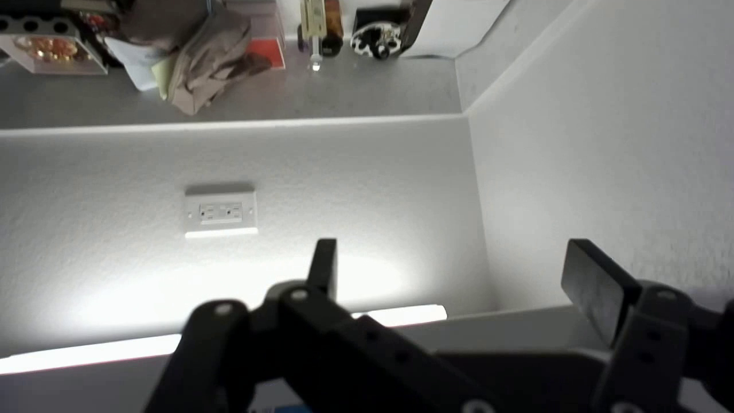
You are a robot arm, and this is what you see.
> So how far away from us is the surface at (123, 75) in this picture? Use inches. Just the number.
27.1
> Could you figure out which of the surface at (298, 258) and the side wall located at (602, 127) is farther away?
surface at (298, 258)
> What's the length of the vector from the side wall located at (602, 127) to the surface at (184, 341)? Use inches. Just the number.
19.2
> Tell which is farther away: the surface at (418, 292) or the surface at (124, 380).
surface at (418, 292)
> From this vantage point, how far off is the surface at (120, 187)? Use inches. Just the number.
26.8
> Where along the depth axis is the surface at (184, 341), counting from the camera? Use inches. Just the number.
3.8
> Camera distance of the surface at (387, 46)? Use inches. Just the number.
28.9
